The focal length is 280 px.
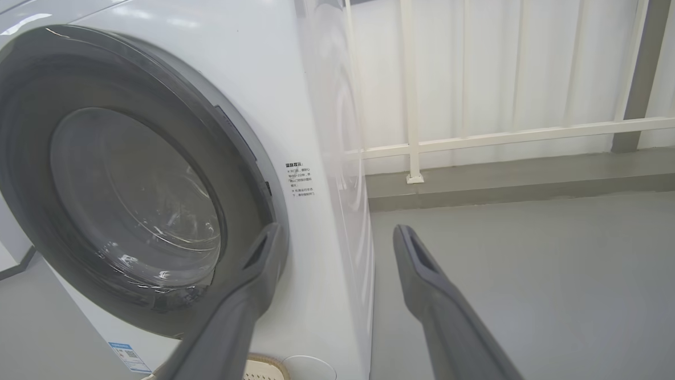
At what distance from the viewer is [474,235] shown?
93.3cm

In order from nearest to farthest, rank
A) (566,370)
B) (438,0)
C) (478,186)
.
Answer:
(566,370), (438,0), (478,186)

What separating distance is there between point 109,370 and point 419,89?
1.272 m

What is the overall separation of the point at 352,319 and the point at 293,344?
0.409 ft

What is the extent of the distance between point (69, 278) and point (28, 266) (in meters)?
1.277

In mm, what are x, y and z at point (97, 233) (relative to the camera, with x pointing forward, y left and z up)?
(444, 401, -73)

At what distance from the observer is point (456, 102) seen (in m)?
1.061

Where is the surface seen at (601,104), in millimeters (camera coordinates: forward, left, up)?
(976, -933, 304)

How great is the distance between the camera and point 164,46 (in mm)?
288

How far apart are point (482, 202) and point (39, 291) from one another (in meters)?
1.771

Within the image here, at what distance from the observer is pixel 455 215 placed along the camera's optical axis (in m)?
1.052

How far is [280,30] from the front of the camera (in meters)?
0.266

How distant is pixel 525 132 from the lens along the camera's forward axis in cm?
103.3

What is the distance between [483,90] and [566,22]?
1.007 feet

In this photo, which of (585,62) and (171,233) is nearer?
(171,233)

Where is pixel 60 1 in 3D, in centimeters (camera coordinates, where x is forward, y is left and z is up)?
(28.2, 31.1, 21.1)

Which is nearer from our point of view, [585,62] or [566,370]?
[566,370]

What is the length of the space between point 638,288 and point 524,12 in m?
0.833

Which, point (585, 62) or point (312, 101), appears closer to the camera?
point (312, 101)

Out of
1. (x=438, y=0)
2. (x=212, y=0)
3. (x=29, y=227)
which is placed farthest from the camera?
(x=438, y=0)

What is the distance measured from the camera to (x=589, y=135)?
1.015 m

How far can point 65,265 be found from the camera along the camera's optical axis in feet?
1.436

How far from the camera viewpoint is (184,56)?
0.290 meters
